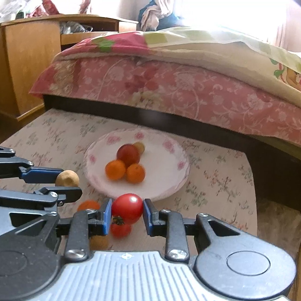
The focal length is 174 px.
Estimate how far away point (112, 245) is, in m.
0.216
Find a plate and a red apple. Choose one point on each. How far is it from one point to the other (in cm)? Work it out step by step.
Plate: pixel (173, 151), depth: about 32.4 cm
Red apple: pixel (128, 154), depth: about 29.5 cm
Difference in the image plane: about 8.8 cm
Depth difference = 32.4 - 29.5 = 2.9 cm
Distance = sqrt(difference in the image plane^2 + depth difference^2) = sqrt(8.8^2 + 2.9^2) = 9.3 cm
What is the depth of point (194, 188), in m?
0.284
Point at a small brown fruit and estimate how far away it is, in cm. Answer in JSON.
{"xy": [140, 147], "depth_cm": 32.7}
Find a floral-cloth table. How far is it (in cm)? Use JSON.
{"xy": [222, 177], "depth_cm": 29.9}
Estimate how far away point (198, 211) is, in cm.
25.1
